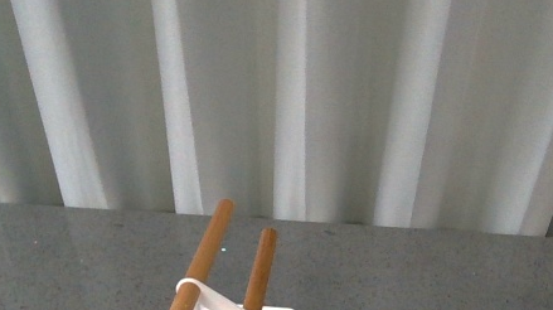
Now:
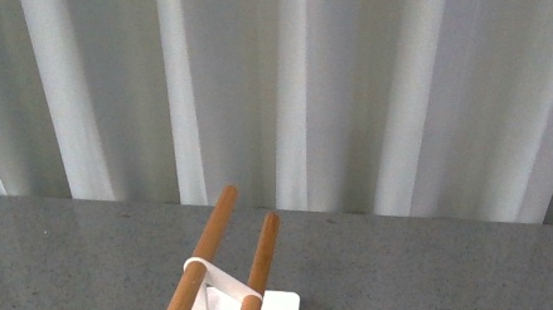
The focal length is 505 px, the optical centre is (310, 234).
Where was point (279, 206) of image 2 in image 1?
[276, 215]
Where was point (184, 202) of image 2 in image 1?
[179, 211]
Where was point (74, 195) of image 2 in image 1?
[66, 203]
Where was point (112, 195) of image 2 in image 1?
[105, 203]
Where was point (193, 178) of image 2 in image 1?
[188, 186]
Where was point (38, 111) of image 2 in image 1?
[29, 116]
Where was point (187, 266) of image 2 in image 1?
[179, 287]
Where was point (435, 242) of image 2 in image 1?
[436, 255]
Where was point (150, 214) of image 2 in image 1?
[144, 223]
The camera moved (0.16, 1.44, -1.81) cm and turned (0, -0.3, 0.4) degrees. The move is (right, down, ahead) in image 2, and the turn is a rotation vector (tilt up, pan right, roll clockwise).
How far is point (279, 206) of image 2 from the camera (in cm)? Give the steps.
Same point in image 1: (276, 215)
Lens distortion: small
With the camera's turn undone = (276, 215) rotated by (0, 0.3, -0.4) degrees = (279, 215)
Parallax in y = 215 - 206 = 9 px, too small to triangulate
Depth ≈ 73.6 cm
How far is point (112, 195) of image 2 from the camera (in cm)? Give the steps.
Same point in image 1: (105, 203)
Lens distortion: small
With the camera's turn undone = (105, 203) rotated by (0, 0.3, -0.4) degrees = (108, 204)
Parallax in y = 204 - 195 = 9 px, too small to triangulate
Depth ≈ 72.2 cm
